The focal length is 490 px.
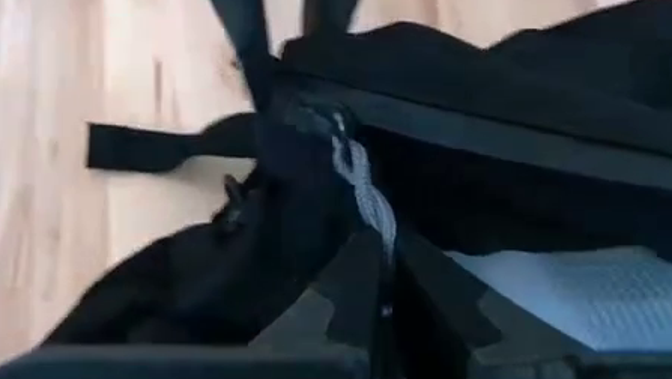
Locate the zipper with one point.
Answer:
(322, 121)

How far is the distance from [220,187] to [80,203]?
8.0 centimetres

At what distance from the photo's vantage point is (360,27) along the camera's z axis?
29.8cm

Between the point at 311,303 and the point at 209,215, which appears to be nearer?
the point at 311,303

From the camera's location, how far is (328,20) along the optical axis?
0.15m

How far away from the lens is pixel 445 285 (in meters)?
0.08

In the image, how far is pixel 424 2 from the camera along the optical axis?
302 millimetres

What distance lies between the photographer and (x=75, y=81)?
0.30m

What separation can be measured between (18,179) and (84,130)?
0.151 feet

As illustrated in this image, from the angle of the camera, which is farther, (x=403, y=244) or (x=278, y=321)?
(x=403, y=244)

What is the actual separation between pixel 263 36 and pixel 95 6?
0.23 meters

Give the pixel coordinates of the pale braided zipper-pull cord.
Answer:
(372, 215)

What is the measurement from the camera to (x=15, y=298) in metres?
0.26

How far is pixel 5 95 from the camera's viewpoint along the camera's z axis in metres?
0.30

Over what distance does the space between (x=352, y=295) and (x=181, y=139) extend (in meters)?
0.23

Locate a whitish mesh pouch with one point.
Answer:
(615, 295)

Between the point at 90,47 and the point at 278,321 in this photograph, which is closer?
the point at 278,321

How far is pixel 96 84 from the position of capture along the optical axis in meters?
0.30

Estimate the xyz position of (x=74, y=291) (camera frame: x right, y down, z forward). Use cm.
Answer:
(-13.9, 5.4, 26.3)

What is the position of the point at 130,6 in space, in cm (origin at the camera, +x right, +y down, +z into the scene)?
(-13.3, -11.8, 31.0)
